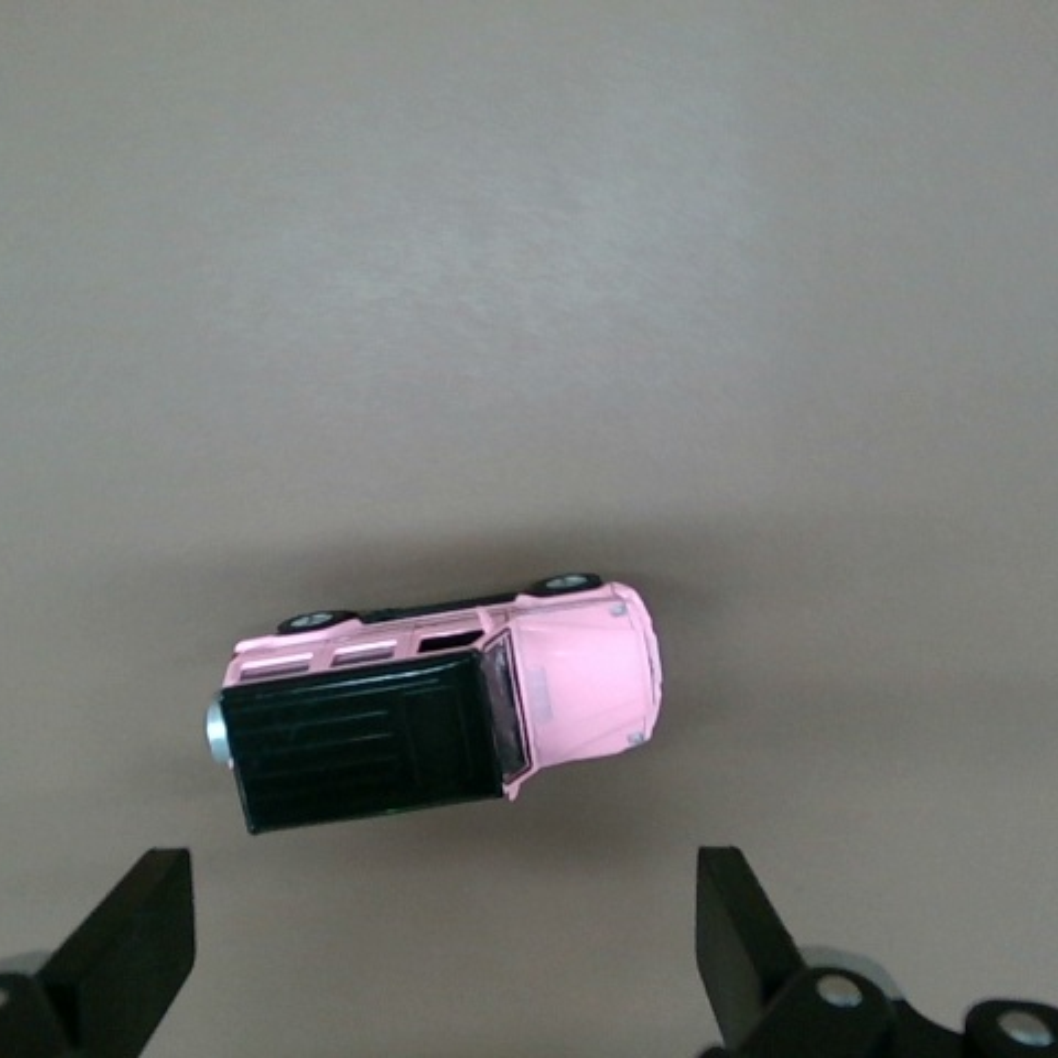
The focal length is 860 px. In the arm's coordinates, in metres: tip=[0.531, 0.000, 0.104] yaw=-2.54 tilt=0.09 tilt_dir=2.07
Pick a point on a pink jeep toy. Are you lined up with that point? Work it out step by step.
Pink jeep toy: pixel (437, 710)
Where the gripper would land: (464, 729)
Gap right in the picture ≈ -0.007 m
Gap up in the picture ≈ 0.005 m
Picture right, in the arm's axes = (cos(yaw), sin(yaw)) = (cos(-2.54), sin(-2.54)) = (-0.824, -0.566)
Picture up, in the arm's axes = (-sin(yaw), cos(yaw)) = (0.566, -0.824)
Move = gap right * picture right + gap up * picture up = -0.007 * (-0.824, -0.566) + 0.005 * (0.566, -0.824) = (0.009, 0.000) m
New position = tip + move = (0.531, 0.000) + (0.009, 0.000) = (0.540, 0.000) m
Length of the move = sqrt(0.009^2 + 0.000^2) = 0.009 m
Lined up (within 0.02 m)? 0.009 < 0.02, so yes
